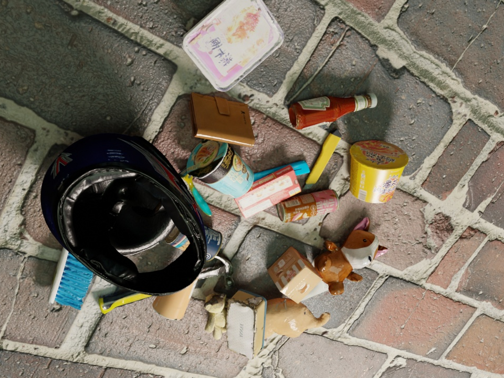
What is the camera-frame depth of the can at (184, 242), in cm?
109.7
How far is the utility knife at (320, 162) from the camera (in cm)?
116.1
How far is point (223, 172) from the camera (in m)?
0.98
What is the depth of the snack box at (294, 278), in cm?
124.2
